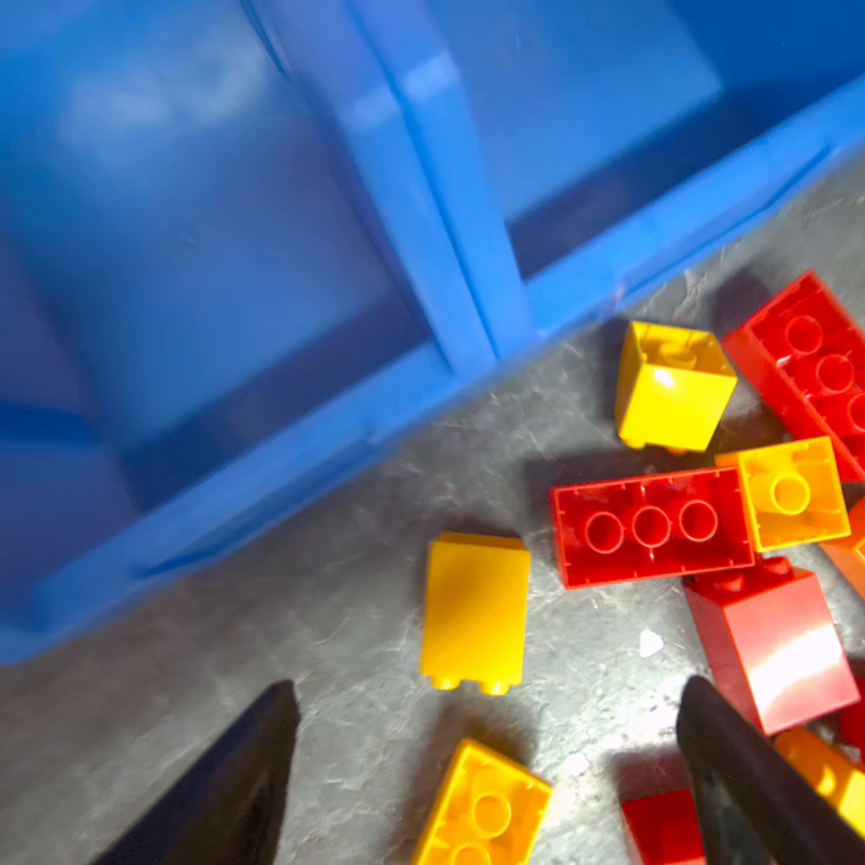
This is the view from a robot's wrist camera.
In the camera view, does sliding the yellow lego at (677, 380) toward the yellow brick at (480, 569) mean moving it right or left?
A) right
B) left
B)
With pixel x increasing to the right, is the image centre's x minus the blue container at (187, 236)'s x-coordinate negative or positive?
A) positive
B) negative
A)
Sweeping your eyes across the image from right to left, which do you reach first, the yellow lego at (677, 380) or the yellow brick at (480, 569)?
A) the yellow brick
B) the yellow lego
B)
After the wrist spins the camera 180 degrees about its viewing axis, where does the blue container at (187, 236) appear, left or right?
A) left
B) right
B)
